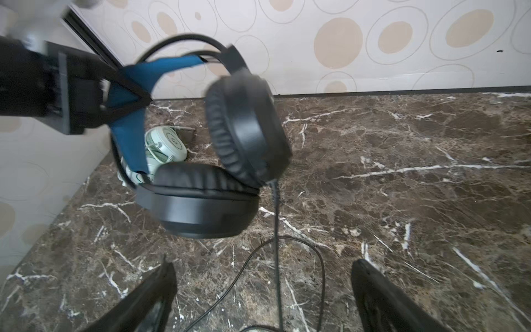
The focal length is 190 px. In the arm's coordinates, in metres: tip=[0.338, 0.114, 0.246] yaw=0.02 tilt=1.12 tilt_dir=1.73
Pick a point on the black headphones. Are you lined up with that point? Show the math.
Black headphones: at (202, 198)
Going straight down, the gripper lands at: (309, 295)
Gap right in the image ~ -0.050 m
Gap up in the image ~ 0.048 m
Image right, in the arm's axes = (cos(yaw), sin(yaw)) = (cos(0.02), sin(0.02)) = (1.000, 0.020)
Image up, in the arm's axes = (-sin(yaw), cos(yaw)) = (-0.020, 1.000)
Move = gap right * image right + gap up * image up = -0.050 * (1.000, 0.020) + 0.048 * (-0.020, 1.000) = (-0.051, 0.047) m
Target = tip + move = (0.338, 0.114) + (-0.051, 0.047) = (0.287, 0.161) m
Distance to move = sqrt((-0.051)**2 + 0.047**2) = 0.069 m
Lined up (within 0.02 m)? 0.069 >= 0.02, so no
